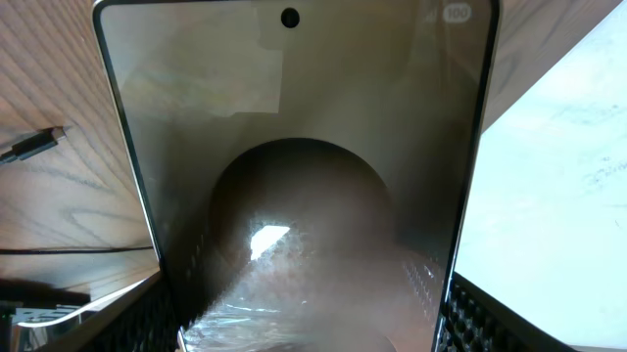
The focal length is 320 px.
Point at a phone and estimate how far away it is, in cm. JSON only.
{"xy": [299, 103], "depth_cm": 6.9}
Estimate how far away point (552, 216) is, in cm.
47.3
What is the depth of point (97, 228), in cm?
36.5
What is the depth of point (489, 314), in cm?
6.8
